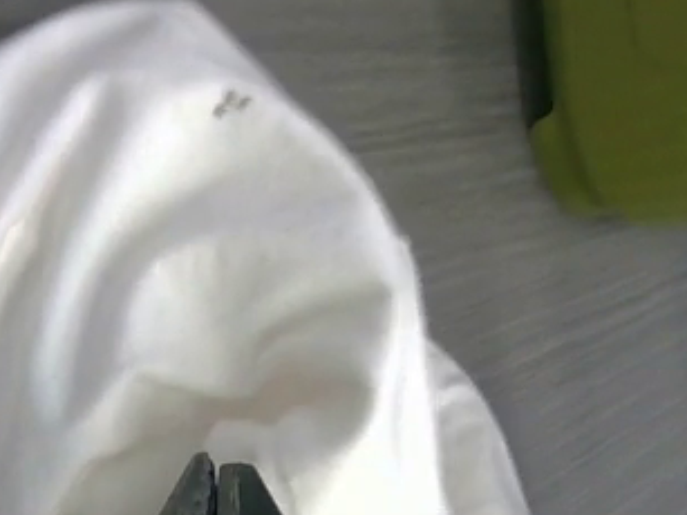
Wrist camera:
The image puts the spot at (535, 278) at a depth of 17.9 inches.
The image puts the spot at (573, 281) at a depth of 19.0 inches.
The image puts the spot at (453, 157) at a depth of 16.3 inches.
